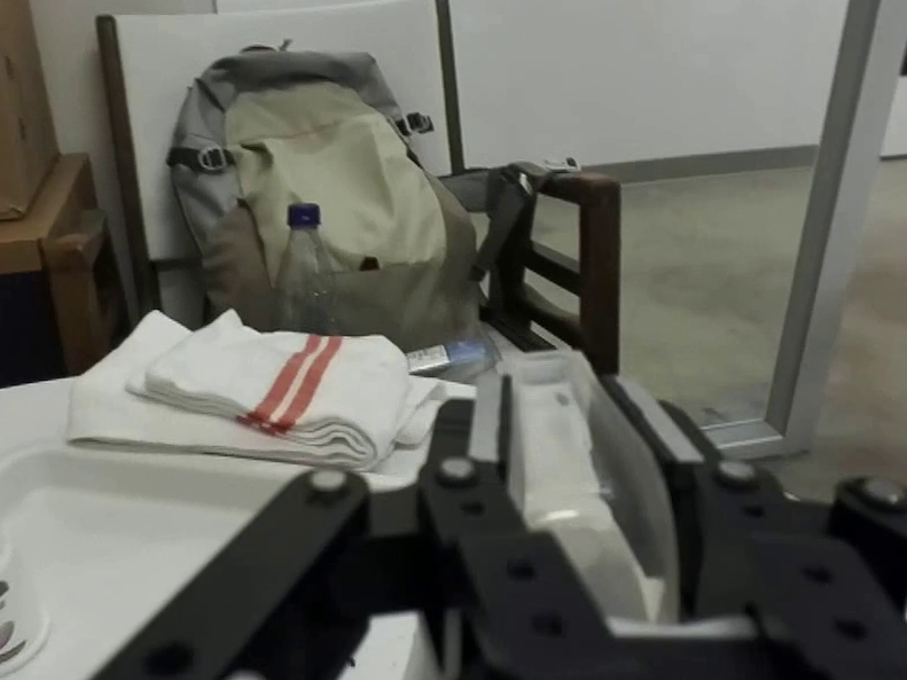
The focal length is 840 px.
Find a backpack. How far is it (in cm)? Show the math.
Pixel: (291, 131)
Endpoints: (171, 171), (514, 220)
Size in pixels = √((514 - 171)² + (220 - 171)²) = 346 px
Actual size ≈ 44.4 cm
Distance from the camera = focal length · actual size / size in pixels = 840 · 44.4 / 346 = 107.8 cm
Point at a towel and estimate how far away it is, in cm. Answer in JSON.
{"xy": [118, 417], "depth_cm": 48.9}
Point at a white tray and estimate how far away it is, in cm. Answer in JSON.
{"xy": [118, 517], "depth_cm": 47.4}
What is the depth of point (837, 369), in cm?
214.8
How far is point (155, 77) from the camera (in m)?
1.171
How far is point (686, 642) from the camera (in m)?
0.096
